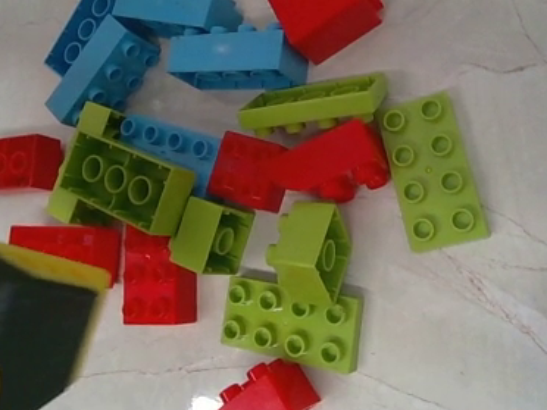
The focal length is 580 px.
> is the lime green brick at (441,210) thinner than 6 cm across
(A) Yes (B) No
(A)
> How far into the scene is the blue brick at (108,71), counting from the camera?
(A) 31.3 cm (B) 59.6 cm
(A)
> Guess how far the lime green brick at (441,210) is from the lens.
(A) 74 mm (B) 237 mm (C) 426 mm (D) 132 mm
(B)
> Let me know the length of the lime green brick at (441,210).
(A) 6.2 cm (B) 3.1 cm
(A)
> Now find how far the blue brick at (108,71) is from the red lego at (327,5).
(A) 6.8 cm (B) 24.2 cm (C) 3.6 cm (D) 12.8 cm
(D)
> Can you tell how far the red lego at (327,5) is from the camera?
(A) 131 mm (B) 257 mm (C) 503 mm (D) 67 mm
(B)
